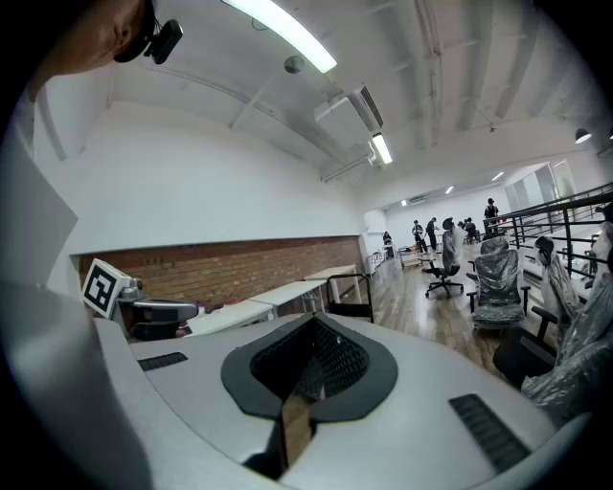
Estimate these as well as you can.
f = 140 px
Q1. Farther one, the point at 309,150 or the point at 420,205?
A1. The point at 420,205

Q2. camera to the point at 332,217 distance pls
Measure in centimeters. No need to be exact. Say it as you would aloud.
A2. Three hundred twenty-two centimetres

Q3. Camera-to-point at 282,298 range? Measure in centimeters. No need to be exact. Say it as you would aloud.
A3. One hundred thirty-six centimetres

